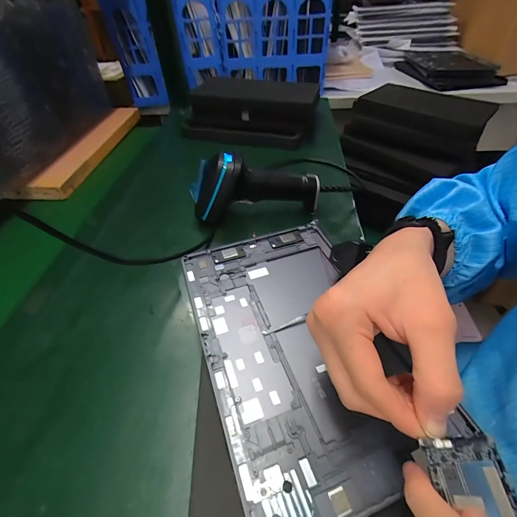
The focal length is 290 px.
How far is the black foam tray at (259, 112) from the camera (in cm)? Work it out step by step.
Opposite edges: (190, 104), (315, 115)
Actual size ≈ 23.8 cm
Size in the image = √((315 - 190)² + (115 - 104)²) = 125 px
Depth = focal length · actual size / size in the image = 290 · 23.8 / 125 = 55.2 cm
